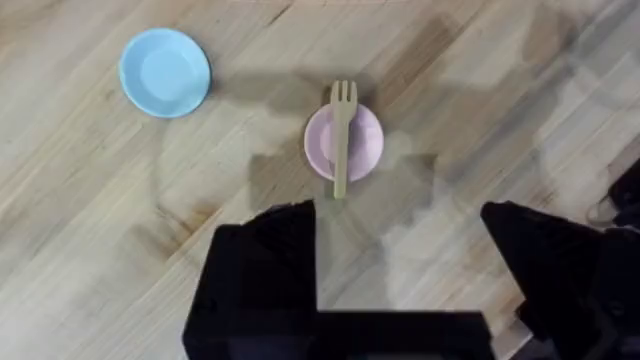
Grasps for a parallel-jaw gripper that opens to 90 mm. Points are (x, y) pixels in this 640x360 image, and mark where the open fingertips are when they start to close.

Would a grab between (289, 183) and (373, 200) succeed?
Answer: No

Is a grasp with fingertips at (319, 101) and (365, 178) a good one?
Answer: Yes

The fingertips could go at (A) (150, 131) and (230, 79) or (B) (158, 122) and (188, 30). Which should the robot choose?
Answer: B

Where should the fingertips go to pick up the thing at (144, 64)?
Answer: [[146, 117], [190, 31]]

